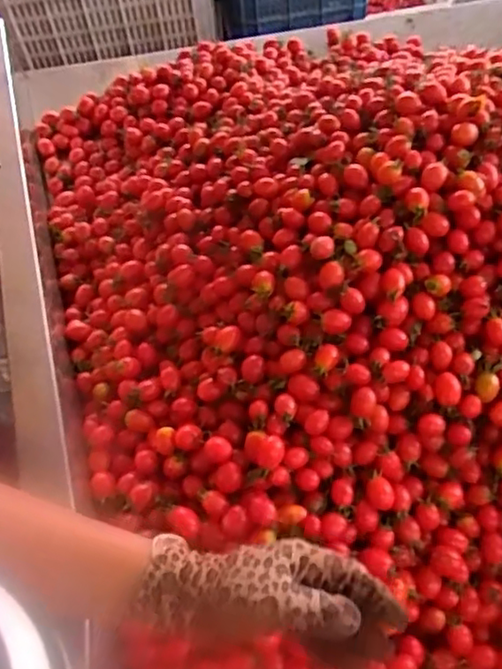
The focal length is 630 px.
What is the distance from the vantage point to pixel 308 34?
1168 mm

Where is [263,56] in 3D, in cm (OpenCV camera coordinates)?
(2.3, -48.6, 108.9)

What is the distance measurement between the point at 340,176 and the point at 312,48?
0.602 meters

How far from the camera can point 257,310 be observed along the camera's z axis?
65.4 centimetres

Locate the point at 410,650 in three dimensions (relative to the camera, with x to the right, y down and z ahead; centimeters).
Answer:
(14.7, 29.0, 57.8)

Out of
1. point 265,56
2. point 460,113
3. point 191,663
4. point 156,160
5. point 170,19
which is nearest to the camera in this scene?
point 191,663

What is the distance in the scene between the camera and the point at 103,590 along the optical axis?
0.429 metres

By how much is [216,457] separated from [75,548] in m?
0.194

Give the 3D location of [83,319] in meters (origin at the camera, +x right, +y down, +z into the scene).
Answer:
(-0.205, -0.018, 0.776)

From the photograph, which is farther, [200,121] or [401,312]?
[200,121]

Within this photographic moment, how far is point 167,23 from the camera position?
57.93 inches

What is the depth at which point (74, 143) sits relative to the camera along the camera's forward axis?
40.05 inches

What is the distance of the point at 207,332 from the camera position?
2.207ft

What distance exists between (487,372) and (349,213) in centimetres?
21.3

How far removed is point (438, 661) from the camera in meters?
0.591

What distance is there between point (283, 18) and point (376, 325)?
44.71 inches

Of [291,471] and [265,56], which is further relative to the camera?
[265,56]

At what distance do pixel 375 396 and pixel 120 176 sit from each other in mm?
545

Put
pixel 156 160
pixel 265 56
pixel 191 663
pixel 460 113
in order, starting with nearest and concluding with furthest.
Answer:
pixel 191 663
pixel 460 113
pixel 156 160
pixel 265 56

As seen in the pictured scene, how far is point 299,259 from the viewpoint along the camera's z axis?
2.113 ft

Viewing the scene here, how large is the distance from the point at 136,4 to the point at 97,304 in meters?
0.971

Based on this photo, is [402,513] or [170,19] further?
[170,19]

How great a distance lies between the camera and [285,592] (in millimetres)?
383
